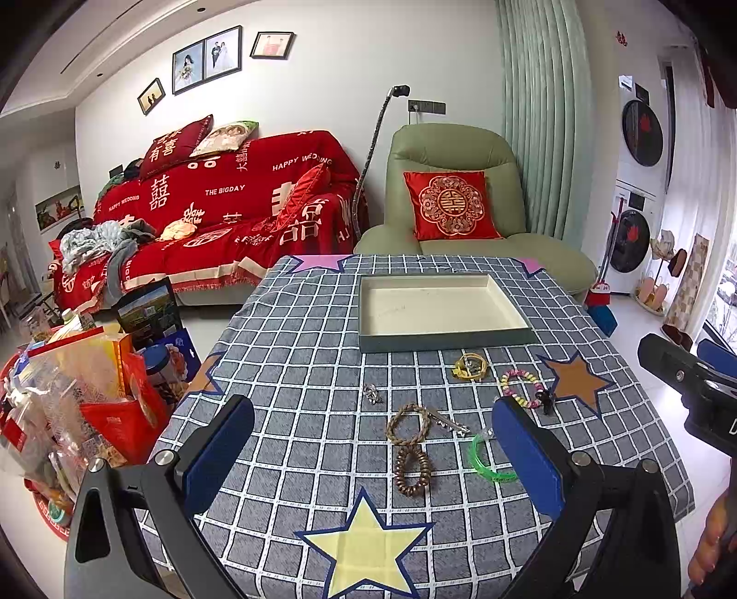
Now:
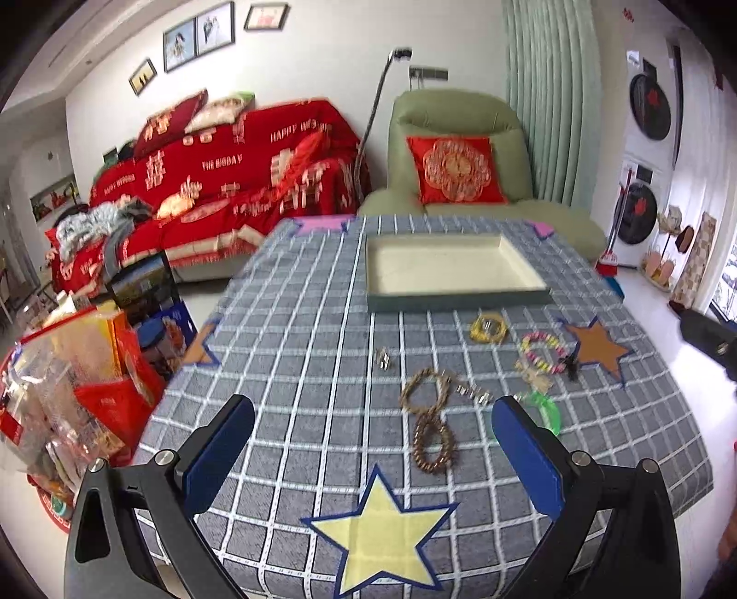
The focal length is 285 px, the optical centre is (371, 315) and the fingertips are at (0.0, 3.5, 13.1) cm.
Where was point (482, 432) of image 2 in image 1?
[459, 461]
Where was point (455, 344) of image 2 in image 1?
[438, 381]
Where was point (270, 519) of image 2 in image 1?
[267, 532]
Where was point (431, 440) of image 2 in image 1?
[412, 467]
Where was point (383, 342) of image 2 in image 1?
[372, 379]
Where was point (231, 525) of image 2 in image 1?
[232, 536]
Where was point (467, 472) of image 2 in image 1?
[443, 496]
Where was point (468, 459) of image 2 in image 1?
[445, 484]
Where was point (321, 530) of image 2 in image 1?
[312, 542]
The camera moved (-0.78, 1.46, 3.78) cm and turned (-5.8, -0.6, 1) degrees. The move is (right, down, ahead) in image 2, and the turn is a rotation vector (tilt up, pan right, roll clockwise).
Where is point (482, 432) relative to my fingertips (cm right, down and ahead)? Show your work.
In image 1: (459, 461)
Lens distortion: large, but it mostly cancels out here
Corrected for the turn = (459, 461) rotated by (5.8, 0.6, -1) degrees = (460, 425)
Parallax in x = 460 - 482 = -22 px
Pixels from centre = 460 - 371 = 89 px
Depth = (focal length * move right - pixels from centre * move ahead) / parallax = (285 * (-0.78) - 89 * 3.78) / (-22) = (-222.3 - 336.42) / (-22) = -558.72 / (-22) = 25.4 cm
Right of the camera ~ 11.1 cm
Down from the camera ~ 11.8 cm
From the fingertips = (right, down, depth) - fingertips = (11.1, 11.8, 25.4) - (0.0, 3.5, 13.1) = (11.1, 8.3, 12.3) cm
Would closing now pinch that exact spot? no
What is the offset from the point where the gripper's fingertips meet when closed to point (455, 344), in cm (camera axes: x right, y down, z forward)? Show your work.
In image 1: (438, 381)
Lens distortion: small
Corrected for the turn = (438, 381) rotated by (5.8, 0.6, -1) degrees = (441, 350)
Parallax in x = 441 - 455 = -14 px
Pixels from centre = 441 - 371 = 70 px
Depth = (focal length * move right - pixels from centre * move ahead) / parallax = (285 * (-0.78) - 70 * 3.78) / (-14) = (-222.3 - 264.6) / (-14) = -486.9 / (-14) = 34.8 cm
Right of the camera ~ 10.5 cm
Down from the camera ~ 3.7 cm
From the fingertips = (right, down, depth) - fingertips = (10.5, 3.7, 34.8) - (0.0, 3.5, 13.1) = (10.5, 0.2, 21.7) cm
Would closing now pinch that exact spot? no
